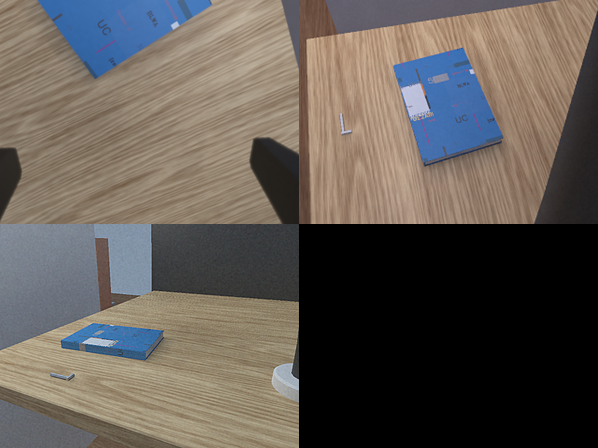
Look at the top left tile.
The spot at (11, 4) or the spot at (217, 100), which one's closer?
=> The spot at (11, 4), I think.
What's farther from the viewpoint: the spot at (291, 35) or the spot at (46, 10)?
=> I'd go with the spot at (291, 35).
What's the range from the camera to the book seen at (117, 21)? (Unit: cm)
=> It's about 34.2cm away.
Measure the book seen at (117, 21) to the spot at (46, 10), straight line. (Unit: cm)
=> Best guess: 8.8cm.
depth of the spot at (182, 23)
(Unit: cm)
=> 36.6cm or so.
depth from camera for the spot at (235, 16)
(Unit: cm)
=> It's about 36.7cm away.
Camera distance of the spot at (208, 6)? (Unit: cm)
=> Roughly 34.3cm from the viewpoint.
